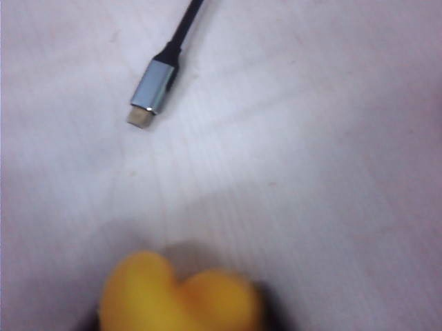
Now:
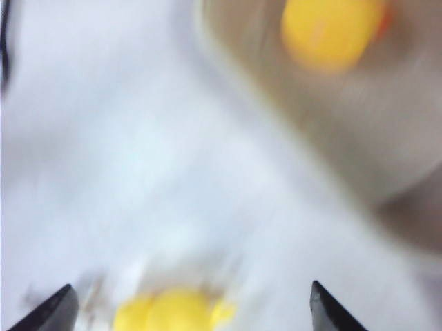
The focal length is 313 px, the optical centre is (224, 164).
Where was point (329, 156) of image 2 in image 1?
out of view
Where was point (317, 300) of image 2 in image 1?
on the gripper
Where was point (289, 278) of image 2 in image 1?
out of view
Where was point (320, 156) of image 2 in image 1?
out of view
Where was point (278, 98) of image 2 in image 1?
out of view
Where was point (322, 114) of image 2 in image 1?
out of view
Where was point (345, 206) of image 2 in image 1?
out of view
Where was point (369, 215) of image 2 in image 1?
out of view
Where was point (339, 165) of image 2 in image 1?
out of view
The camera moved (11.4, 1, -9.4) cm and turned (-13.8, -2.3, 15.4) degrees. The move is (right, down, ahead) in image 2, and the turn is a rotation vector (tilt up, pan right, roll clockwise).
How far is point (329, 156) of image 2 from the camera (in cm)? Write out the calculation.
Same point in image 1: out of view, so can't triangulate
Depth by eye ≈ 18.6 cm
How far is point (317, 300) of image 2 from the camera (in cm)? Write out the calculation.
Same point in image 1: it moves with the camera, so can't triangulate
Depth by eye ≈ 9.2 cm
